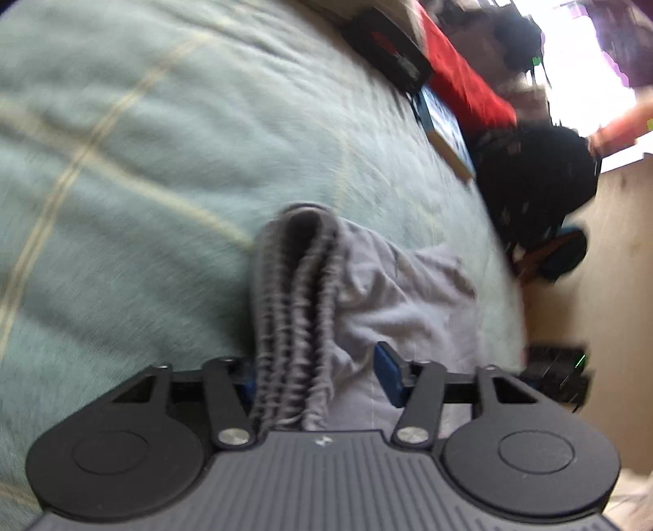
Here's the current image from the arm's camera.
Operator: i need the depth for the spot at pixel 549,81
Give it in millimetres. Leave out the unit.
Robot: 1419
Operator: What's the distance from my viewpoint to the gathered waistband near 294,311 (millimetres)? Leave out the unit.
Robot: 119
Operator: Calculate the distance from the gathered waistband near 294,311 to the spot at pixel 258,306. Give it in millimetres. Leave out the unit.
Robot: 17
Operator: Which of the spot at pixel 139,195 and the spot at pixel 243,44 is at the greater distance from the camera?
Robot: spot at pixel 243,44
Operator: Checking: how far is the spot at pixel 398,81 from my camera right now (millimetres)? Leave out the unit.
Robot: 482
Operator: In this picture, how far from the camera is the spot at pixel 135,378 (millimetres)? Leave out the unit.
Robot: 78
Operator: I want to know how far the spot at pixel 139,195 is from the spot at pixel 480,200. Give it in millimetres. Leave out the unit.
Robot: 787
